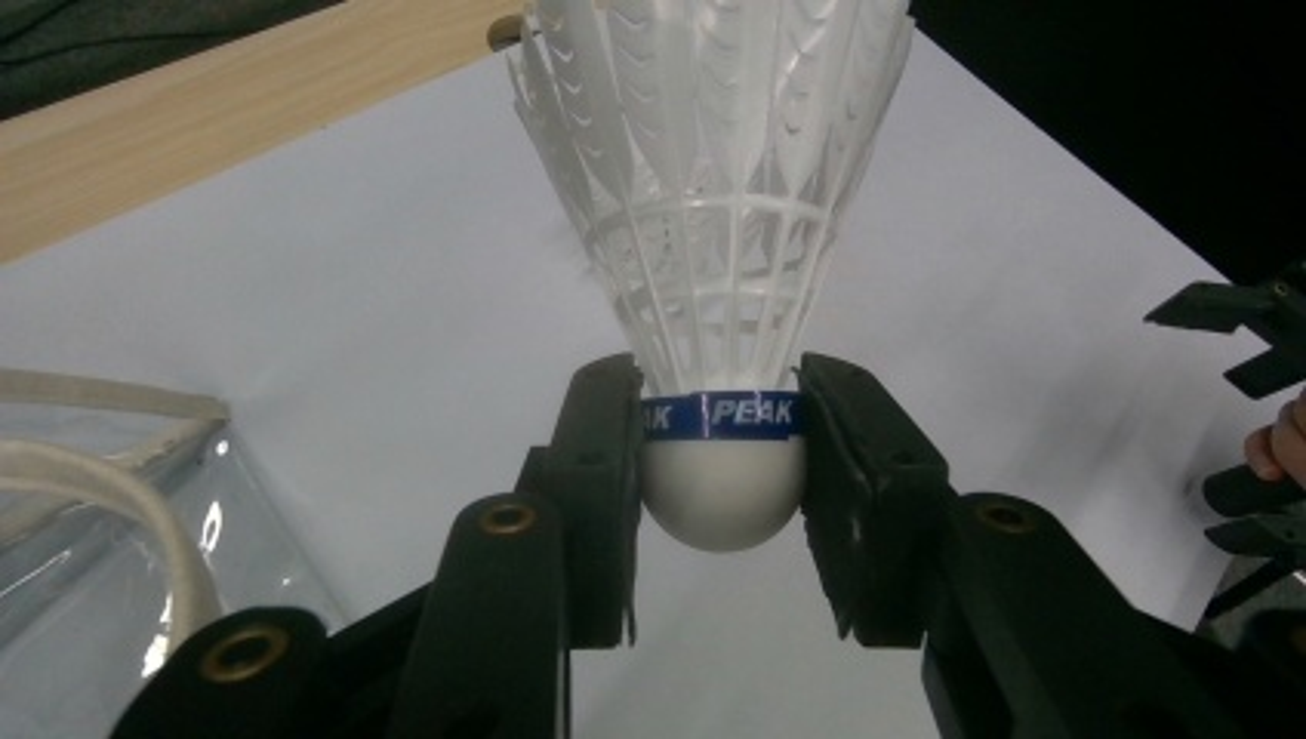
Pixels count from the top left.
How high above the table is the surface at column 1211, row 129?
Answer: 2.1cm
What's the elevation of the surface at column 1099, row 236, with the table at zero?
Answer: 0.0cm
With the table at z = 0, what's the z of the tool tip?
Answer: 20.1cm
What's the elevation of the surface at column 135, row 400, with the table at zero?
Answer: 4.7cm
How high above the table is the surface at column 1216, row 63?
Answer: 4.9cm
